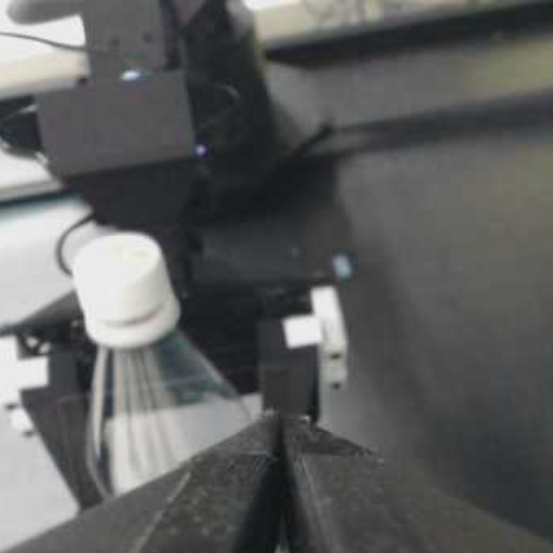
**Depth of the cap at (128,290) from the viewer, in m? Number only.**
0.355

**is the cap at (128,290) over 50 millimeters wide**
no

